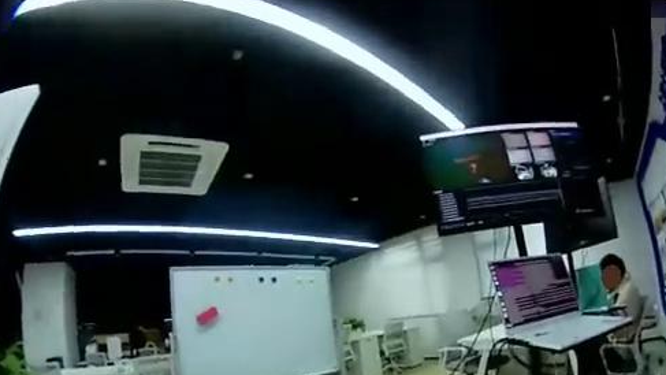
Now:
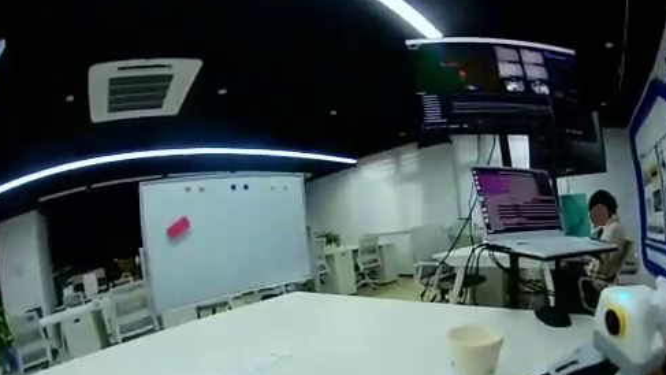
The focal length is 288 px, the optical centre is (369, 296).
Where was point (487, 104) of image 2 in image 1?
[500, 197]
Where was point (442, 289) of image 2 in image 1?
[467, 373]
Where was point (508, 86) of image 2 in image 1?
[518, 176]
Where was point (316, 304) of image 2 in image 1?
out of view
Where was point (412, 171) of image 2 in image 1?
[433, 253]
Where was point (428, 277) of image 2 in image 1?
[454, 361]
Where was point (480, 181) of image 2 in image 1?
[498, 276]
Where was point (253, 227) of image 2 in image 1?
[281, 319]
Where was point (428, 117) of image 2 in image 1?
[446, 216]
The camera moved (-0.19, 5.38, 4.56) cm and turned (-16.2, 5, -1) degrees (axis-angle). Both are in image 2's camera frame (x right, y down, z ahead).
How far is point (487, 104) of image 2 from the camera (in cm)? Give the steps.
Same point in image 1: (500, 197)
Lens distortion: too large to triangulate
Depth by eye ≈ 67.1 cm
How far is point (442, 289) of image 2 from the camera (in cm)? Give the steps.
Same point in image 1: (467, 373)
Lens distortion: too large to triangulate
Depth by eye ≈ 242.4 cm
